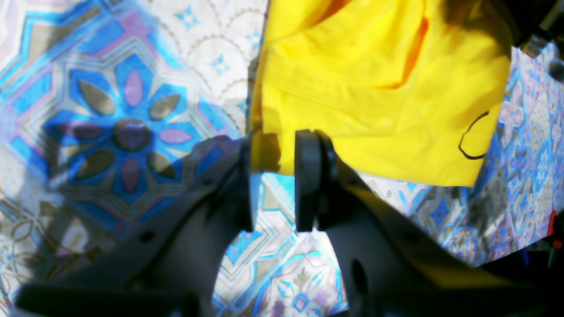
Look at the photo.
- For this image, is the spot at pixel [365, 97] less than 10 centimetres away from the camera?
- No
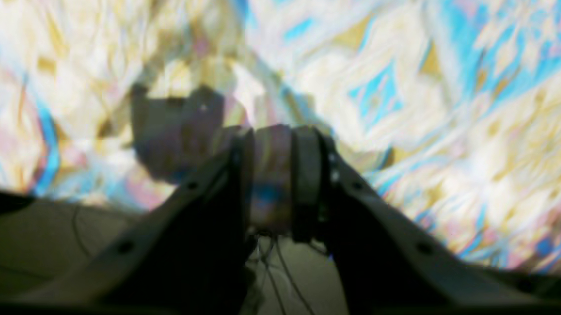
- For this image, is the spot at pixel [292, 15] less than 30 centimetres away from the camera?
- Yes
